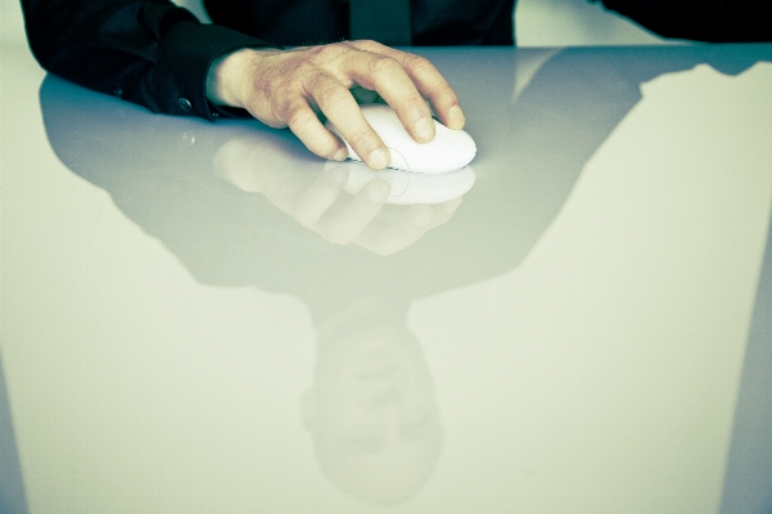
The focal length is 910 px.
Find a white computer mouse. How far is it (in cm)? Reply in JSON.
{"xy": [413, 151], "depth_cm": 60.7}
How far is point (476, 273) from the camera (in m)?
0.494
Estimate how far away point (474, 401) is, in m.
0.425
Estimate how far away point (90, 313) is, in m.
0.474
